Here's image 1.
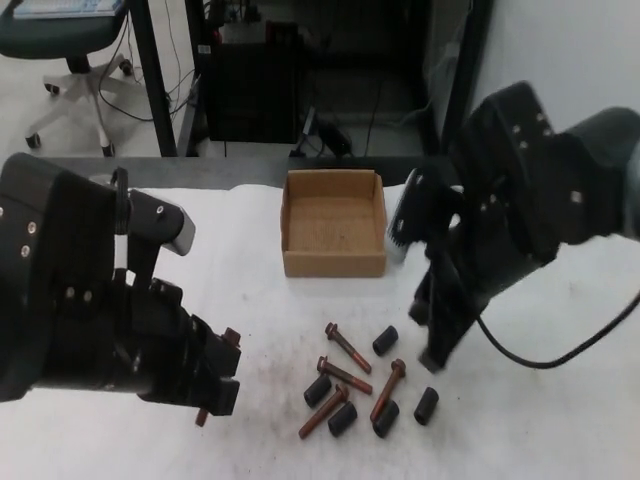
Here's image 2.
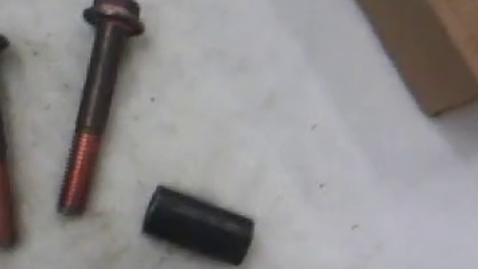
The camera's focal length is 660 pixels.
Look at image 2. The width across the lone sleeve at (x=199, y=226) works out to 17 mm.
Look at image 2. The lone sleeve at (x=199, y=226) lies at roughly 207 mm from the camera.
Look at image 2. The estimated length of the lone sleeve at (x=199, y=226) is 35 mm.
